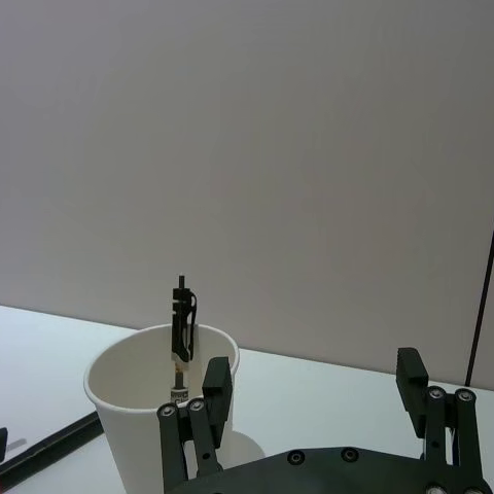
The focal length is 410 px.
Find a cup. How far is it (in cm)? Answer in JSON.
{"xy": [129, 380], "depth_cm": 27.0}
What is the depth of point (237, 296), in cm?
43.1
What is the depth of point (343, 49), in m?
0.320
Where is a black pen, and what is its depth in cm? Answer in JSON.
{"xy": [76, 434], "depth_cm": 31.9}
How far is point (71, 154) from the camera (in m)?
0.430
